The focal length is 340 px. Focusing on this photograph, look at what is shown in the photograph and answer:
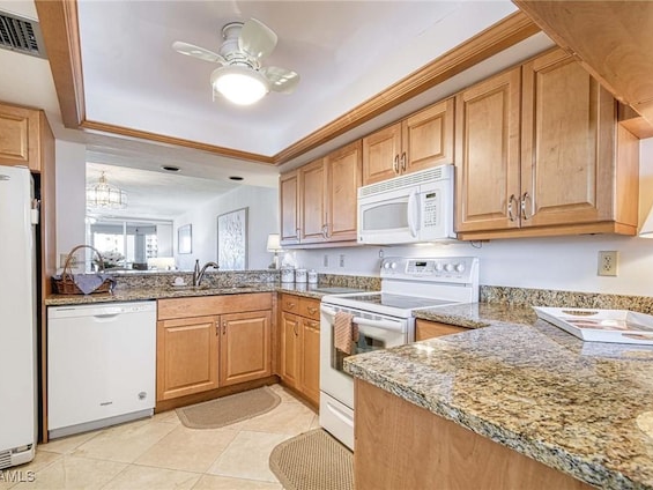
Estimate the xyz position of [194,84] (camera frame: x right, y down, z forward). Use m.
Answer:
(-0.94, -1.14, 2.44)

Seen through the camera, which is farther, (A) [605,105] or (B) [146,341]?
(B) [146,341]

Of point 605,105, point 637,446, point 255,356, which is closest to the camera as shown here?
point 637,446

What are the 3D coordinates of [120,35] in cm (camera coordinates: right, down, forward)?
(-114, -116, 189)

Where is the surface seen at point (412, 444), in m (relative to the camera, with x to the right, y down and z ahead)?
(0.19, 0.45, 0.76)

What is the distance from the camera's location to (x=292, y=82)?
6.41 feet

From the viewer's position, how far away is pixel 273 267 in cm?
450

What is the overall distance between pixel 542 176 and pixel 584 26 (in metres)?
0.91

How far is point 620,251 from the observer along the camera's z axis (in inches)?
61.7

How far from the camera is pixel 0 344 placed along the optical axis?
1.84 meters

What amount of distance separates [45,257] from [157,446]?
4.65 ft

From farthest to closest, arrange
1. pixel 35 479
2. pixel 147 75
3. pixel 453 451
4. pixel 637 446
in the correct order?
pixel 147 75
pixel 35 479
pixel 453 451
pixel 637 446

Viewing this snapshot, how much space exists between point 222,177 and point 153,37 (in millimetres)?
2126

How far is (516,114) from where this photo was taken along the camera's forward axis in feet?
5.44

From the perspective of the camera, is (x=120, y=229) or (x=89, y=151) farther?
(x=120, y=229)

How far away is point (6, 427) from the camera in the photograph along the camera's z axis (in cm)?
186

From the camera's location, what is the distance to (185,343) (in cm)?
264

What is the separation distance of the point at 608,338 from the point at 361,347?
125 cm

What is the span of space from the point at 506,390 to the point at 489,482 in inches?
6.8

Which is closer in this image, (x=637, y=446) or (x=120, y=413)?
(x=637, y=446)

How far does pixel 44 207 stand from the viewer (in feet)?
7.14

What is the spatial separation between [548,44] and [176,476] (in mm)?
2791

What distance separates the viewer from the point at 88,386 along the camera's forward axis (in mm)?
2255
